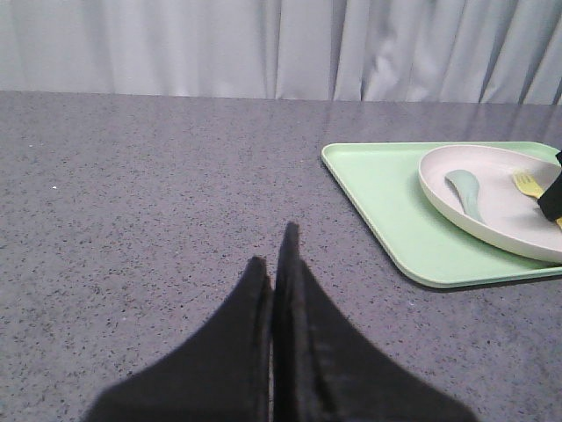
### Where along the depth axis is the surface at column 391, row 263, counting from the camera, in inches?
The depth is 15.8in.

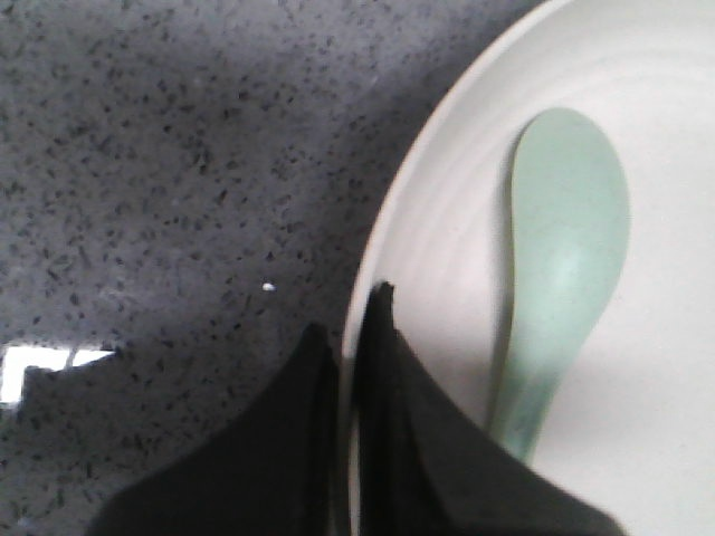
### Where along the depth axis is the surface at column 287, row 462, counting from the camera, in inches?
The depth is 2.7in.

